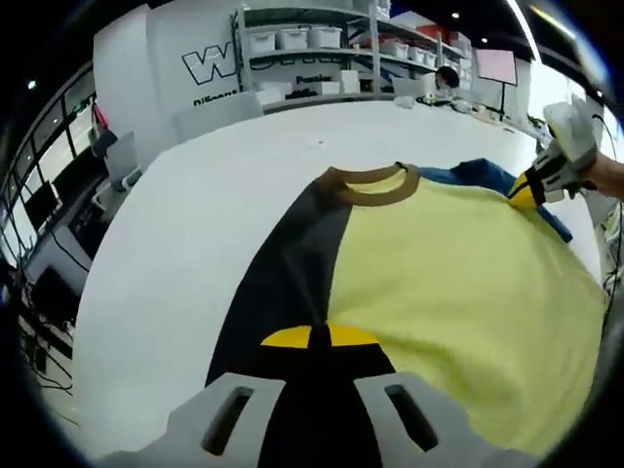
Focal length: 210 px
Between the spot at pixel (449, 175) and the spot at pixel (221, 294), the nearer to the camera turns out to be the spot at pixel (221, 294).
Given the spot at pixel (348, 264) and the spot at pixel (435, 323), the farther one from the lens is the spot at pixel (348, 264).
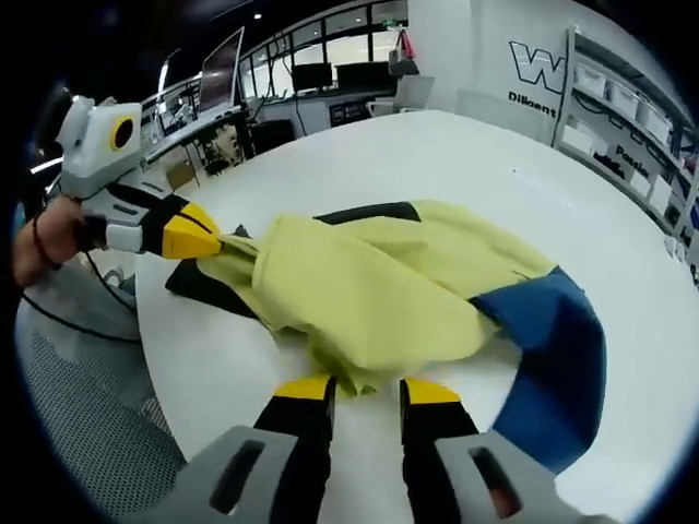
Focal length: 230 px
Between the spot at pixel (378, 85) and the spot at pixel (475, 415), the nearer to the camera turns out to be the spot at pixel (475, 415).
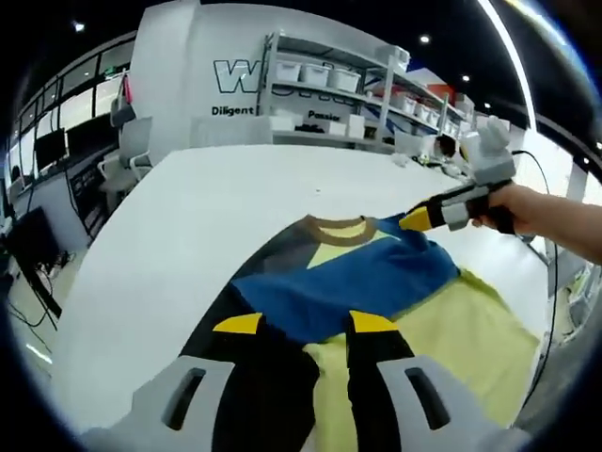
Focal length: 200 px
Between the spot at pixel (452, 212) and the spot at pixel (440, 278), the nearer to the camera turns out to be the spot at pixel (452, 212).
